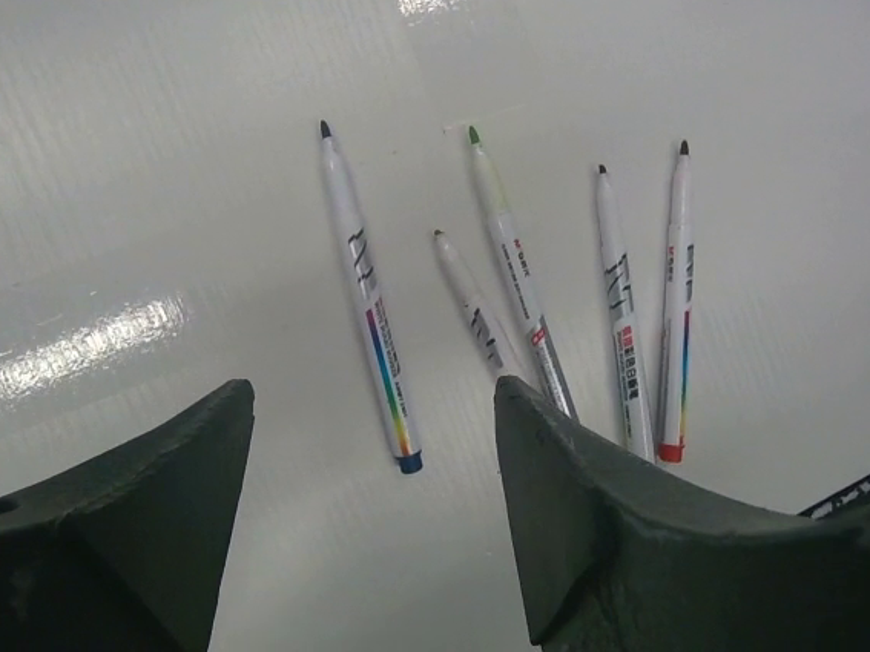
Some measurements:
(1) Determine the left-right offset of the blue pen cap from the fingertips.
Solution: Looks like 10 millimeters right.
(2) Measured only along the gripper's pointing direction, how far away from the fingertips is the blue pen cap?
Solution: Close to 22 millimeters.
